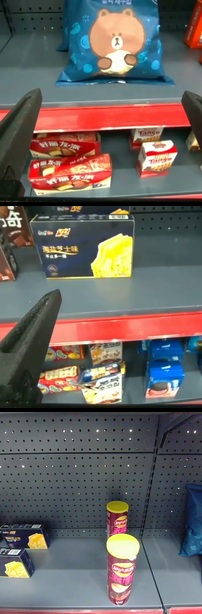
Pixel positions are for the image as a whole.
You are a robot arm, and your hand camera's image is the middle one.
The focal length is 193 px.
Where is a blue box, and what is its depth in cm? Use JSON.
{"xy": [88, 246], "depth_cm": 30.8}
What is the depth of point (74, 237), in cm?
29.6
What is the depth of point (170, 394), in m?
0.587
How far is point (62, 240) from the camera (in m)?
0.297
